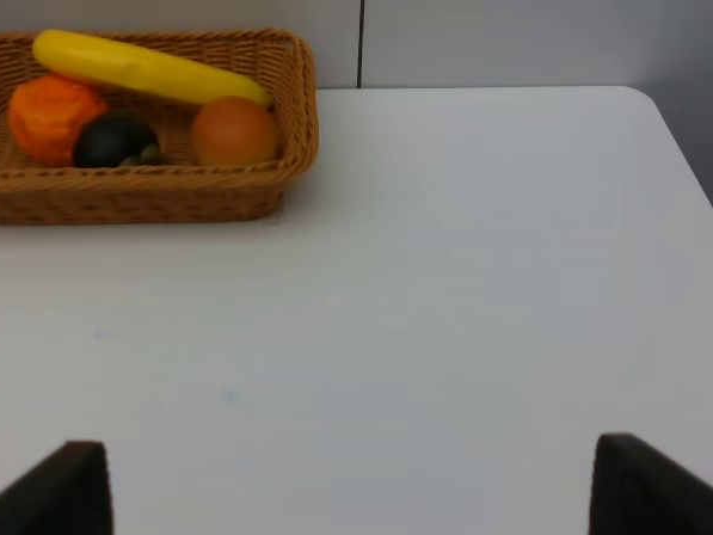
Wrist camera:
required lateral move for the tan basket at (129, 197): left
